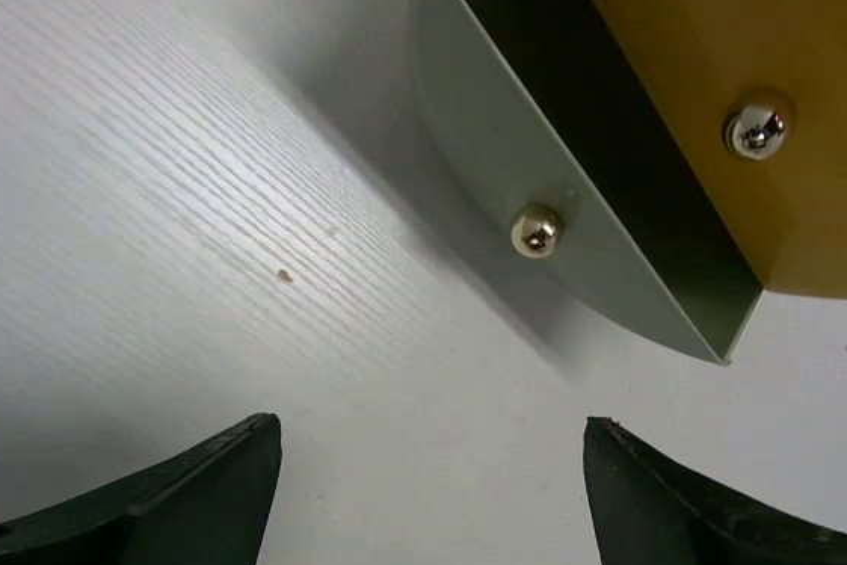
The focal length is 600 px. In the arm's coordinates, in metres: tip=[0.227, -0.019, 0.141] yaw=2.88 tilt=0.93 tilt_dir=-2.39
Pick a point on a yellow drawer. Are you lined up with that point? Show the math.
Yellow drawer: at (835, 216)
Spot straight below the gripper: (263, 367)
Offset right in the image ≈ 0.172 m
Offset up in the image ≈ 0.063 m
Image right, in the arm's axes = (cos(yaw), sin(yaw)) = (cos(2.88), sin(2.88)) = (-0.966, 0.259)
Image up, in the arm's axes = (-sin(yaw), cos(yaw)) = (-0.259, -0.966)
Move = offset right · image right + offset up · image up = 0.172 · (-0.966, 0.259) + 0.063 · (-0.259, -0.966) = (-0.182, -0.016) m
Target = tip + move = (0.227, -0.019) + (-0.182, -0.016) = (0.045, -0.035) m
Distance to move = √((-0.182)² + (-0.016)²) = 0.183 m
Lined up (within 0.02 m)? 0.183 ≥ 0.02, so no
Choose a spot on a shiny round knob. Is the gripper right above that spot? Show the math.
Shiny round knob: at (538, 228)
Spot straight below the gripper: (263, 367)
Offset right in the image ≈ 0.095 m
Offset up in the image ≈ 0.059 m
Image right, in the arm's axes = (cos(yaw), sin(yaw)) = (cos(2.88), sin(2.88)) = (-0.966, 0.259)
Image up, in the arm's axes = (-sin(yaw), cos(yaw)) = (-0.259, -0.966)
Move = offset right · image right + offset up · image up = 0.095 · (-0.966, 0.259) + 0.059 · (-0.259, -0.966) = (-0.107, -0.032) m
Target = tip + move = (0.227, -0.019) + (-0.107, -0.032) = (0.120, -0.051) m
Distance to move = √((-0.107)² + (-0.032)²) = 0.112 m
Lined up (within 0.02 m)? 0.112 ≥ 0.02, so no
